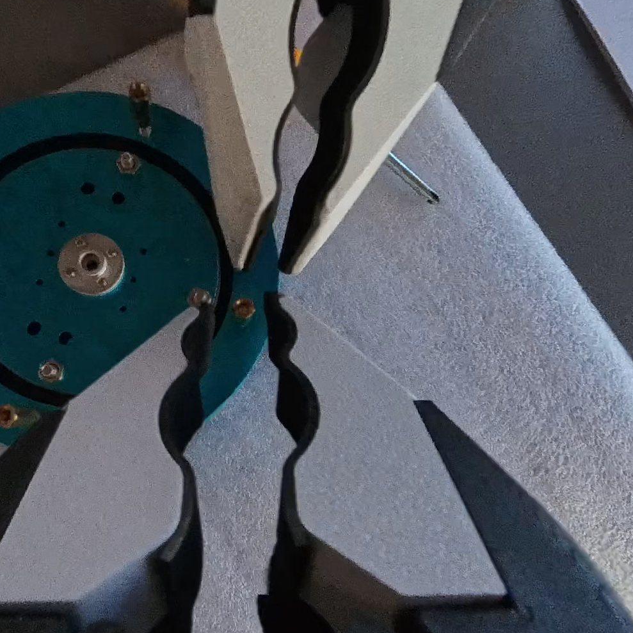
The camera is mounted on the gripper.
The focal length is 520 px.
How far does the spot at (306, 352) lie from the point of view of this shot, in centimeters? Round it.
11 centimeters
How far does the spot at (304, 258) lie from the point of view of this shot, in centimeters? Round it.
16 centimeters
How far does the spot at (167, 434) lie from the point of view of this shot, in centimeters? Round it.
9 centimeters
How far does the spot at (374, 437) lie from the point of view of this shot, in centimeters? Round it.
9 centimeters
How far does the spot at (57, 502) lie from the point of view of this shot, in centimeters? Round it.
7 centimeters
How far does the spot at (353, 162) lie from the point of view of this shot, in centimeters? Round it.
15 centimeters
